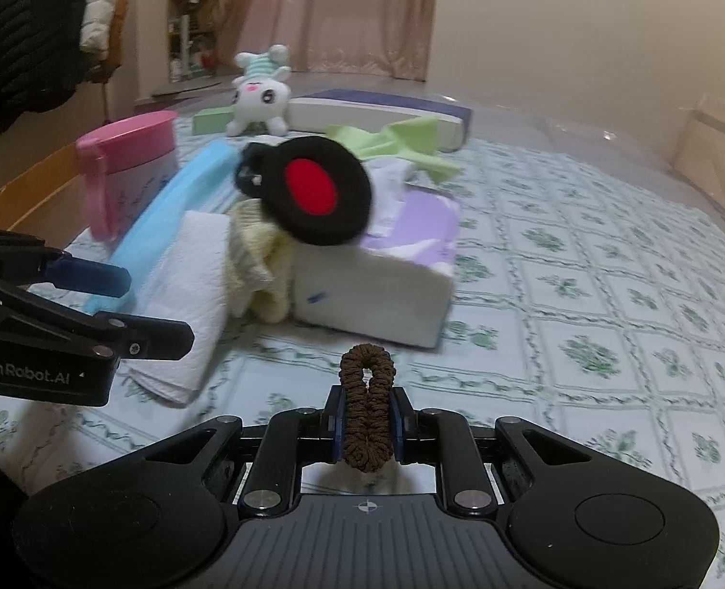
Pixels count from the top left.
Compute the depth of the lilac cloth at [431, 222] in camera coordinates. 226 mm.
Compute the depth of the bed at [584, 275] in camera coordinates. 317 mm.
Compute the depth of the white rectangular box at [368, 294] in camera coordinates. 212 mm.
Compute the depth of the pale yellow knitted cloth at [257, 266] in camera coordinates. 181 mm.
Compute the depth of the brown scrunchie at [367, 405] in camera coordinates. 133 mm.
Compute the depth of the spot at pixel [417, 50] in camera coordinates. 1710 mm.
